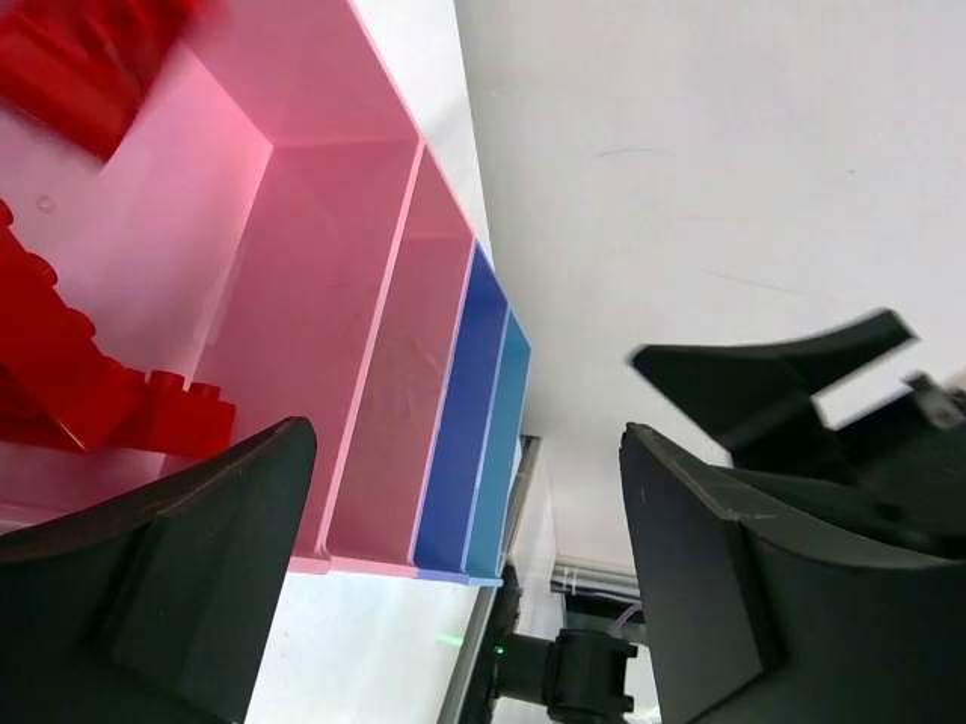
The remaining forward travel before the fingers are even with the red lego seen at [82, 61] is 0.08 m.
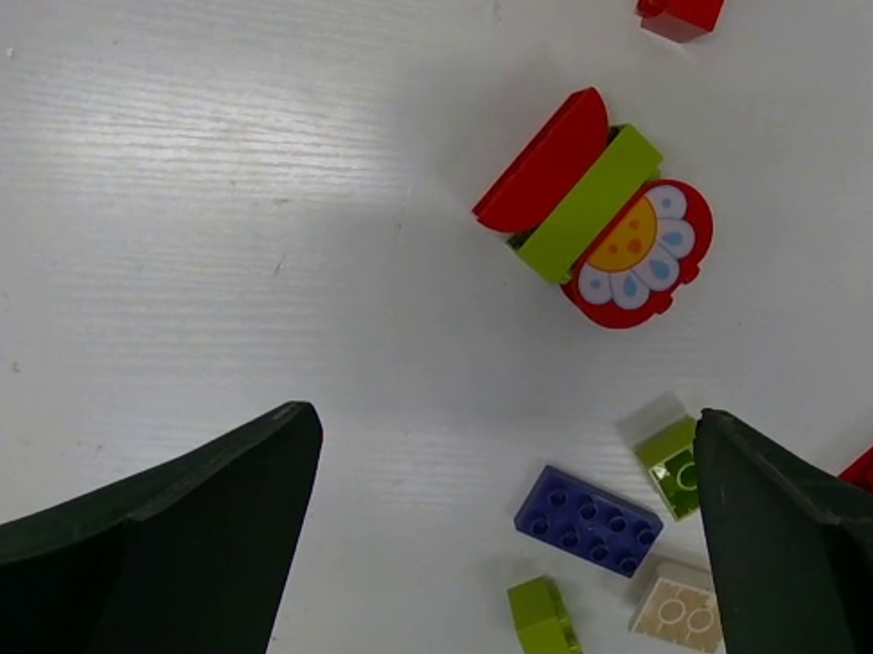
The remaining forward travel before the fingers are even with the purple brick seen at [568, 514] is 0.06 m.
